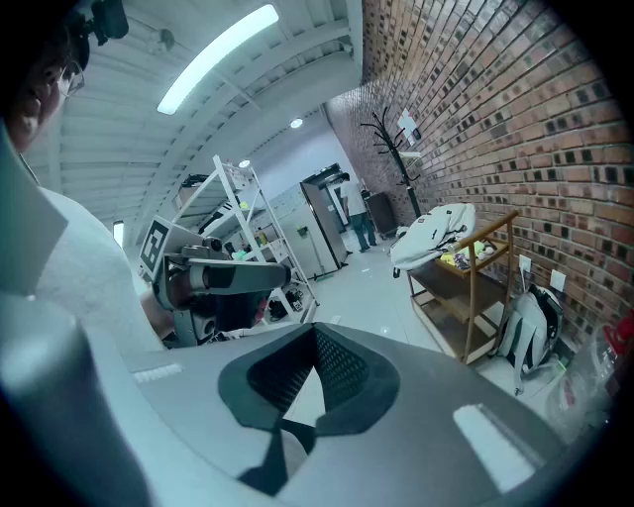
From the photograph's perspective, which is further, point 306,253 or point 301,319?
point 306,253

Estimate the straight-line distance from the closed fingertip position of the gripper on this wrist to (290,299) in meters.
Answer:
1.782

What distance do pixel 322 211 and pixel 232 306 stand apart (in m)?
3.038

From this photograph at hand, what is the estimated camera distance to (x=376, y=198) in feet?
10.196

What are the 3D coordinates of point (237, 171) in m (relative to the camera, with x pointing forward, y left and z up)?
(1.410, 0.866, 0.862)

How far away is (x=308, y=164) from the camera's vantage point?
239.71 inches

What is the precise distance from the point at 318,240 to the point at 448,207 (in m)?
2.259

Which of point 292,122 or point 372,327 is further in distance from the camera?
point 292,122

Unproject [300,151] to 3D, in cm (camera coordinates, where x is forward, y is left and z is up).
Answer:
(595.1, 71.6, 446.7)

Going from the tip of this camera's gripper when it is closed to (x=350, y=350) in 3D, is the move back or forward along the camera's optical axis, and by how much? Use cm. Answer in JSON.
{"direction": "back", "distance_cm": 3.8}

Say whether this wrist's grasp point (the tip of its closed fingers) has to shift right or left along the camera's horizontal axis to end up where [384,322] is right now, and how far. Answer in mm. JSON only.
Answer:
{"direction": "right", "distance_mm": 613}

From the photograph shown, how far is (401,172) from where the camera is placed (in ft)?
3.755

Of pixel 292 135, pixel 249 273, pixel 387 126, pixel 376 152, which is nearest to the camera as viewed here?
pixel 249 273

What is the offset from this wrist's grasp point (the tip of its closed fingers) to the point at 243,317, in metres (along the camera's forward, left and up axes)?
(0.056, 0.082, -0.028)

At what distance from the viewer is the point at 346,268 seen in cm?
278.7

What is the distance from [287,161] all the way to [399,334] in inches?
283.80

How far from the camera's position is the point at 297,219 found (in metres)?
2.764

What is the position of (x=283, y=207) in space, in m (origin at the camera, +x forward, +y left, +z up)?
(2.779, 0.632, 0.833)

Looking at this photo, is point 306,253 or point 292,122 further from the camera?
point 292,122

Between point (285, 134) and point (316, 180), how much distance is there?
2.670m

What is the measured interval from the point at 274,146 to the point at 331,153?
8.721 feet

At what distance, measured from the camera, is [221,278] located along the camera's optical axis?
12.4 centimetres

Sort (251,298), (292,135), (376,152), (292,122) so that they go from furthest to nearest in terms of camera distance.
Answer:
(292,135) → (292,122) → (376,152) → (251,298)

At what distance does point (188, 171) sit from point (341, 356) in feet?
11.212

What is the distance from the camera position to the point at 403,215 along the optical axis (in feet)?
8.192

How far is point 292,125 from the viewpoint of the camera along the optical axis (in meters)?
5.123

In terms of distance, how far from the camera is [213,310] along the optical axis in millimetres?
148
